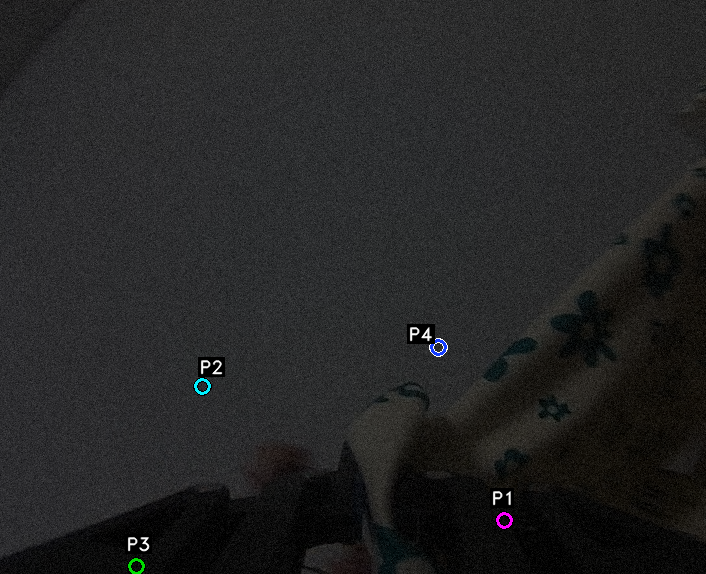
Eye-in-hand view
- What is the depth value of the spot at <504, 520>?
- about 7.9cm
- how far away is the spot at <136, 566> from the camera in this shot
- about 6.0cm
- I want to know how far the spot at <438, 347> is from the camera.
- about 73.7cm
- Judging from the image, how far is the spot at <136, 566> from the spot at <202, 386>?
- about 76.6cm
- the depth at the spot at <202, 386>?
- about 78.2cm
